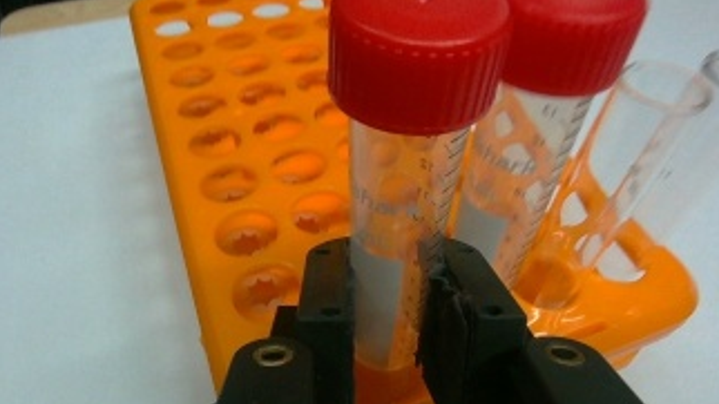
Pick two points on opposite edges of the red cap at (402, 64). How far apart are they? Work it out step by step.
Actual span ≈ 1.8 cm
Edges: (329, 64), (501, 64)
Span in the image = 501 − 329 = 172 px
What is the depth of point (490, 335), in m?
0.07
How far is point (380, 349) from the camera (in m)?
0.09
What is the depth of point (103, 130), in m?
0.25
